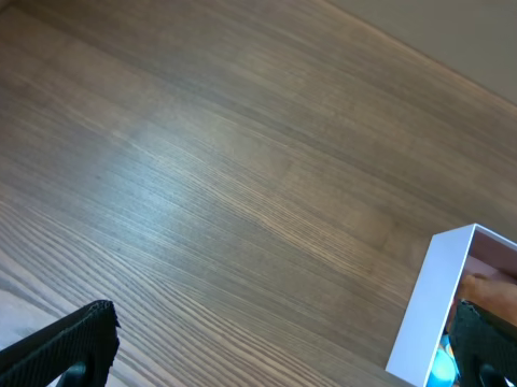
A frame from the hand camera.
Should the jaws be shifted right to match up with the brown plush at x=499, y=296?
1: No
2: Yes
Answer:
2
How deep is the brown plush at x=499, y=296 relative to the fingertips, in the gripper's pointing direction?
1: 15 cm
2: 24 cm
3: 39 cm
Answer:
2
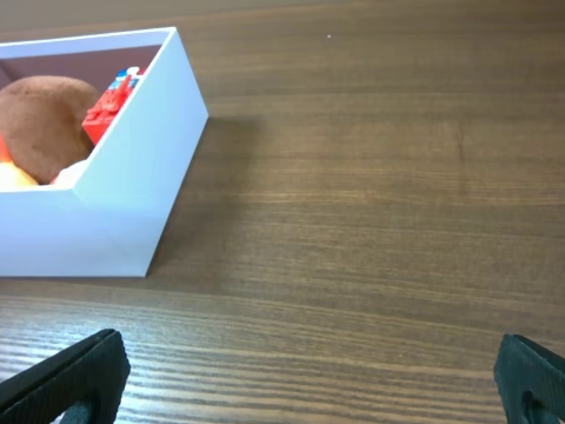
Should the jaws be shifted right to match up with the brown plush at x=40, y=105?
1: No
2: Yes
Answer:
1
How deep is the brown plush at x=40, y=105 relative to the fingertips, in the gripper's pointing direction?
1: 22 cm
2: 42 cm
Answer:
1
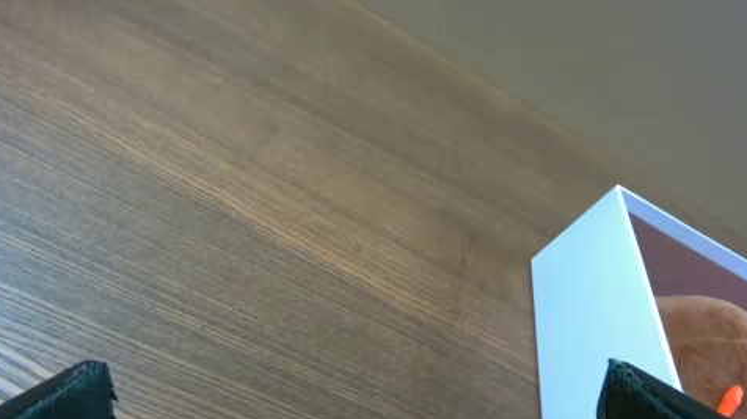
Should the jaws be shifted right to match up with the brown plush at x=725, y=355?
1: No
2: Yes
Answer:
2
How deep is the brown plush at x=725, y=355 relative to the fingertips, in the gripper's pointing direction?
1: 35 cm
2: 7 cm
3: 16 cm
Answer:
3
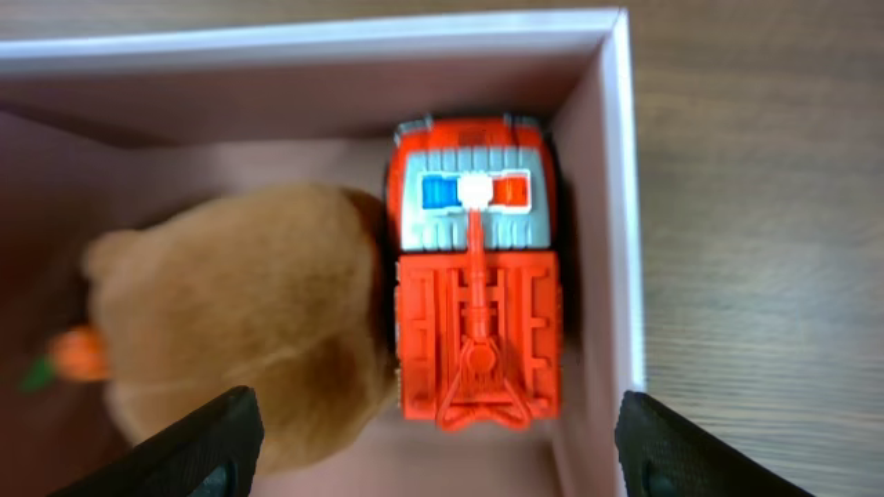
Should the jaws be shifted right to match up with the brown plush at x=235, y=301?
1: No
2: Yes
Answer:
1
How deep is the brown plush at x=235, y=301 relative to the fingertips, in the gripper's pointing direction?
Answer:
3 cm
